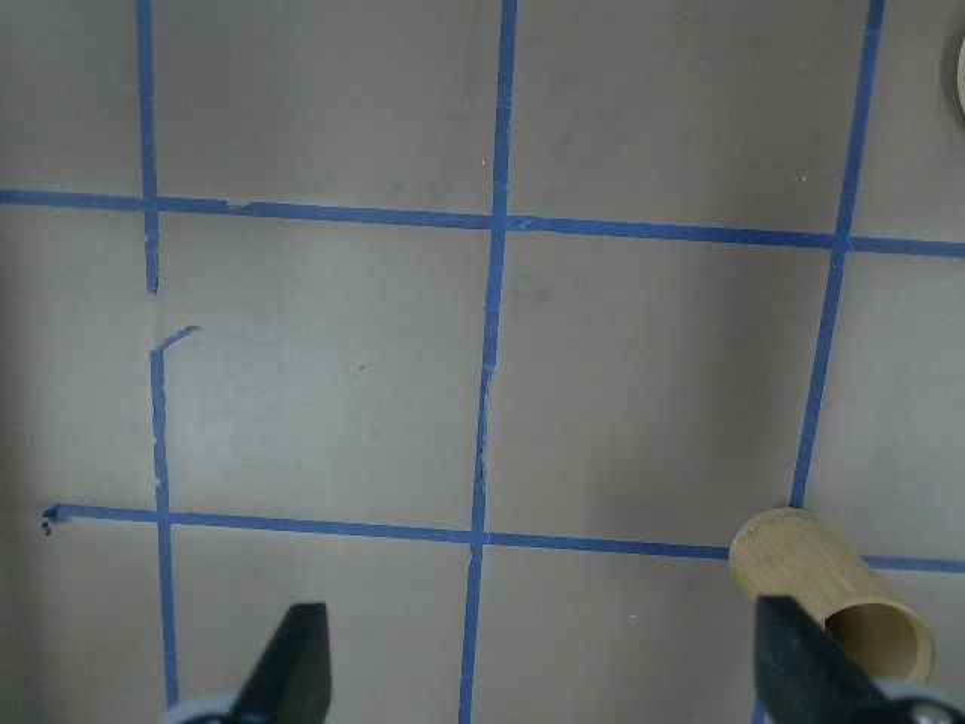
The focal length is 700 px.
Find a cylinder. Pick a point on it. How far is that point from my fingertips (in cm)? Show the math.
Where the fingertips would meet: pixel (537, 614), depth ≈ 16.0 cm
Cylinder: pixel (786, 554), depth ≈ 47.2 cm
Ahead = object depth - fingertip depth = 47.2 - 16.0 = 31.2 cm
Right of the fingertips ≈ 19.1 cm
Down from the fingertips ≈ 7.2 cm
Distance = √(ahead² + right² + down²) = √(31.2² + 19.1² + 7.2²) = 37.3 cm
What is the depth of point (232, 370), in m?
0.52
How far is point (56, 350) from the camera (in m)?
0.52
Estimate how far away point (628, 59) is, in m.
0.46
